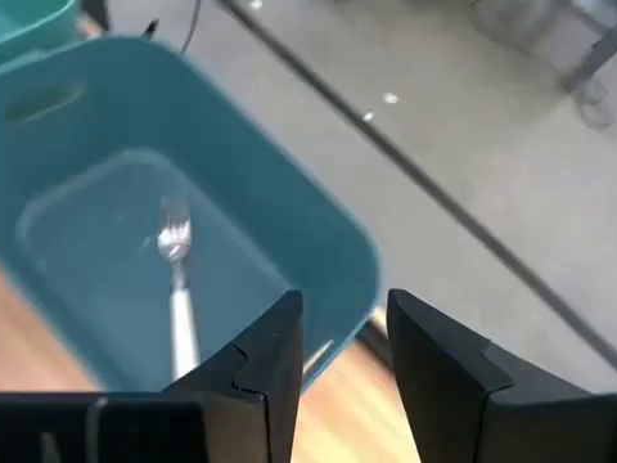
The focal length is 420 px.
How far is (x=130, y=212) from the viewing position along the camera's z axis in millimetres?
369

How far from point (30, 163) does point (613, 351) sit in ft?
6.220

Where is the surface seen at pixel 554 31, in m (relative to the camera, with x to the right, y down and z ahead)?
(1.470, -1.193, 2.443)

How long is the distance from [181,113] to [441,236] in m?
1.342

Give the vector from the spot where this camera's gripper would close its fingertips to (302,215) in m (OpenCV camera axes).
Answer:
(-0.016, -0.031, 0.210)

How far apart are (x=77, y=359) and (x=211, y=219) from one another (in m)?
0.171

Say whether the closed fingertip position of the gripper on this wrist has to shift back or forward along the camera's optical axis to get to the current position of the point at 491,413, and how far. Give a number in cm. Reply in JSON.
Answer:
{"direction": "back", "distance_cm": 5.1}

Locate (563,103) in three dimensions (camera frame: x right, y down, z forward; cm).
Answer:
(135.5, -67.9, 217.4)

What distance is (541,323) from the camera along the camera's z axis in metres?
1.496

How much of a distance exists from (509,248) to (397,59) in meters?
0.993

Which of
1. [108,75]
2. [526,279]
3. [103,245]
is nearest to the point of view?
[108,75]

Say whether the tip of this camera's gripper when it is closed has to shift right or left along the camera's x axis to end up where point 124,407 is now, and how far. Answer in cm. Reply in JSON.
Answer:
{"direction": "left", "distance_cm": 2.7}

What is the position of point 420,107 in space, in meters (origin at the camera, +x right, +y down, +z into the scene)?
(0.499, -0.549, 1.831)

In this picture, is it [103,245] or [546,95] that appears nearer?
[103,245]

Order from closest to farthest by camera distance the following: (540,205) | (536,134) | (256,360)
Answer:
(256,360) → (540,205) → (536,134)

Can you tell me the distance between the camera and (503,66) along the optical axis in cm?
214.9

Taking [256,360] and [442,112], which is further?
[442,112]

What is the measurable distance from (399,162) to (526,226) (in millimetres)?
596

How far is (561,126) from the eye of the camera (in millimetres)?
2078

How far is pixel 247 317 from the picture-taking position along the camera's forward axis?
356 mm

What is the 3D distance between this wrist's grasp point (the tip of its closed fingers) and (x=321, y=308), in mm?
236

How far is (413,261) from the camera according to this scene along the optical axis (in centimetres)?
144.8

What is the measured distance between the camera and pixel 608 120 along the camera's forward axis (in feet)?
7.309

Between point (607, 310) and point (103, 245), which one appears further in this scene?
point (607, 310)

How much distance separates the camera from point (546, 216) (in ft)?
5.767

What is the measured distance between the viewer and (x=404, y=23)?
2057 mm

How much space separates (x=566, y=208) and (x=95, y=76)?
199.3 centimetres
